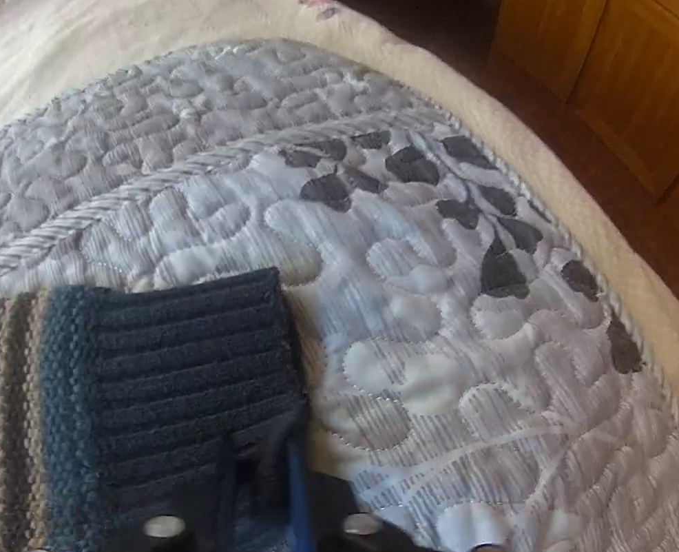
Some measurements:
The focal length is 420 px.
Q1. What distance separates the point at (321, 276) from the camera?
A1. 0.142 m

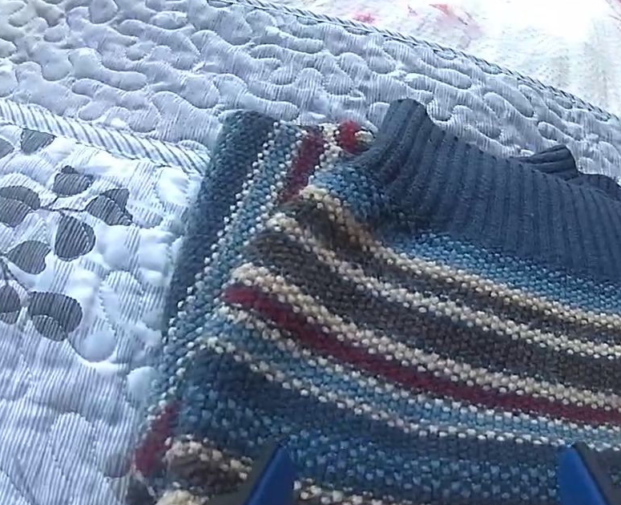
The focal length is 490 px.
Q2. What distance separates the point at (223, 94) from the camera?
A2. 0.290 m

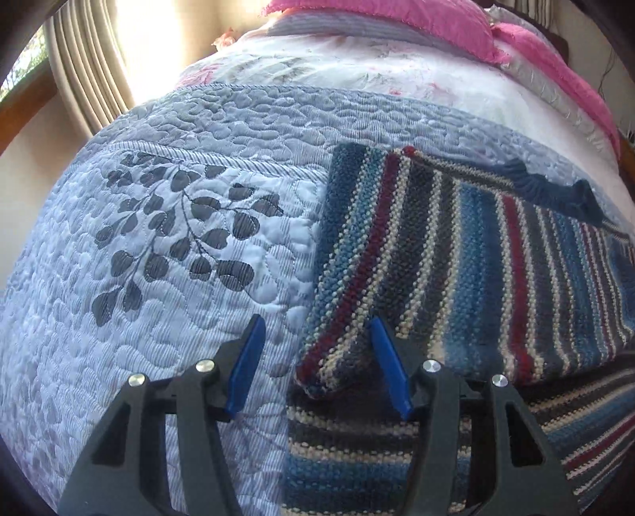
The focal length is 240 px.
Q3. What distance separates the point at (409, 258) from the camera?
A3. 0.142 m

